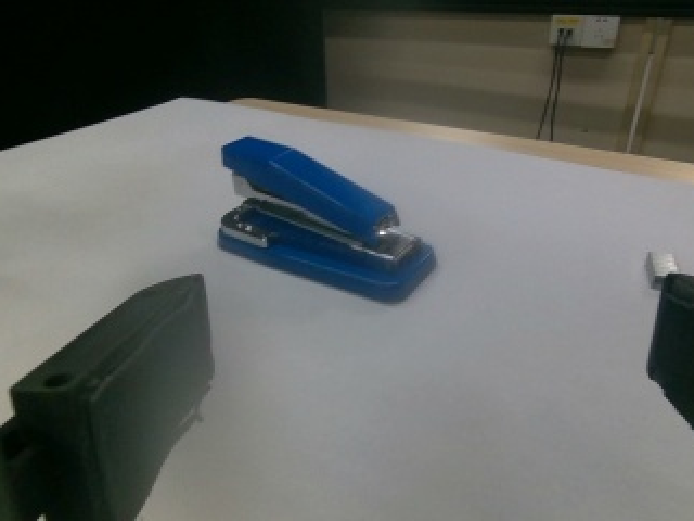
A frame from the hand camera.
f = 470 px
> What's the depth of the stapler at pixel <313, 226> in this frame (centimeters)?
Around 26.3 cm.
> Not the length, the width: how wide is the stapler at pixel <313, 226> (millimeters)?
Around 59 mm.
